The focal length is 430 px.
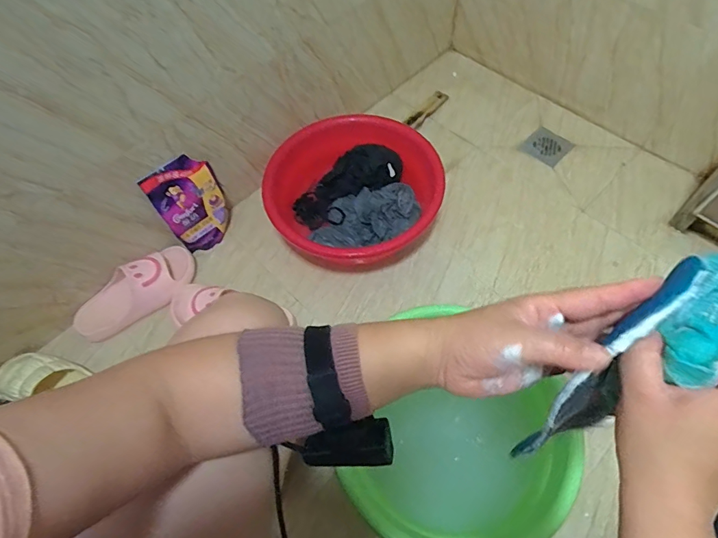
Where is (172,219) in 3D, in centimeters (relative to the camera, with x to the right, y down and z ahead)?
(-38.5, -10.3, 89.2)

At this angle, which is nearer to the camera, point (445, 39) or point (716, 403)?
point (716, 403)

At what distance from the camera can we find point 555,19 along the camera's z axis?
1013mm

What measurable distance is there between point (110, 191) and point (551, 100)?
106.3 cm

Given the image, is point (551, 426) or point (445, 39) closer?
point (551, 426)

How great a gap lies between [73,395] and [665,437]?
0.361 meters

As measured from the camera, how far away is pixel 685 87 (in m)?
0.879

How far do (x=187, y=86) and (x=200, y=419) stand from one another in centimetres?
69.3

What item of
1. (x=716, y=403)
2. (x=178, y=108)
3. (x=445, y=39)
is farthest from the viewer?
(x=445, y=39)

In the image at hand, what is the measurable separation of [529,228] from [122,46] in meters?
0.822

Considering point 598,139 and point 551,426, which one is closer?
point 551,426

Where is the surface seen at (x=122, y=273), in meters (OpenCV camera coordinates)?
(-0.491, 0.009, 0.899)

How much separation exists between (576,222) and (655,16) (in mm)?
427

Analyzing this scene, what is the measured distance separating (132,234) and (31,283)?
0.617ft

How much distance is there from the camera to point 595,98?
103.7 centimetres

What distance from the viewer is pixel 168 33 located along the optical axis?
0.696 meters

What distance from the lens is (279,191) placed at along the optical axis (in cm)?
95.2

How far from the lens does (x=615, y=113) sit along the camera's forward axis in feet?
3.351

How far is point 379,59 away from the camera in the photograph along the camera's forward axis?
1.100 m

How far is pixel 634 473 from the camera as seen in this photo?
0.264 meters

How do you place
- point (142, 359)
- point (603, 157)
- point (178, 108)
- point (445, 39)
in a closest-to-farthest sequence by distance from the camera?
1. point (142, 359)
2. point (178, 108)
3. point (603, 157)
4. point (445, 39)

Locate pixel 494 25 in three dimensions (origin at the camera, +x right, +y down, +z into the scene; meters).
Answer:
(0.358, -0.641, 1.138)

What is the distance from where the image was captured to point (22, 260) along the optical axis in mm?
748
